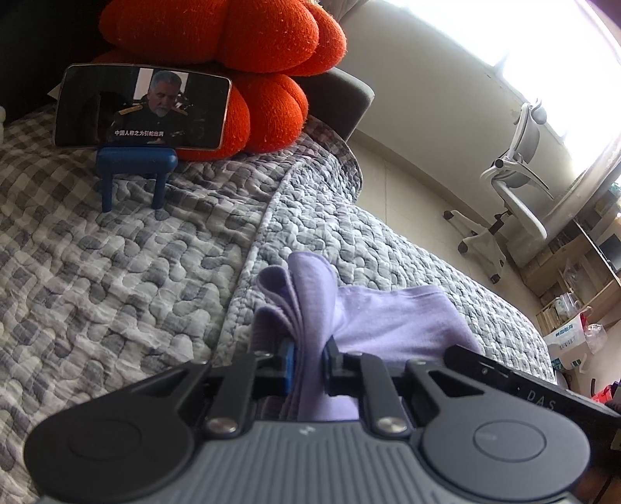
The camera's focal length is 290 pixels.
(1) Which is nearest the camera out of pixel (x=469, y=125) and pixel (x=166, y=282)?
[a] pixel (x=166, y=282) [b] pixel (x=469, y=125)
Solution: a
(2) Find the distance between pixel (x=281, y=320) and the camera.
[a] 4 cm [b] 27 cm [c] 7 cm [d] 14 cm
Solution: d
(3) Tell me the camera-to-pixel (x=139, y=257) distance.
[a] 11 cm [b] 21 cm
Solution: b
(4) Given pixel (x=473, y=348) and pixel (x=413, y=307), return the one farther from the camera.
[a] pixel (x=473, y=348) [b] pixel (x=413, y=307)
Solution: b
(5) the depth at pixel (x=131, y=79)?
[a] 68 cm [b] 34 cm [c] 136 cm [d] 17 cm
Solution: d
